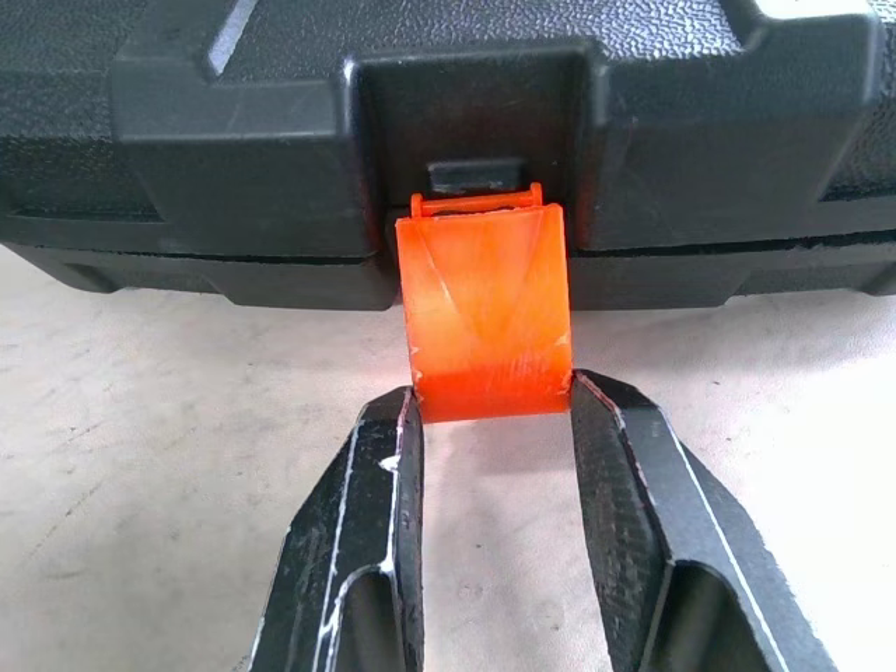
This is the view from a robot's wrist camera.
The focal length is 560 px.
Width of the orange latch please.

26 millimeters

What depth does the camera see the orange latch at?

88 millimeters

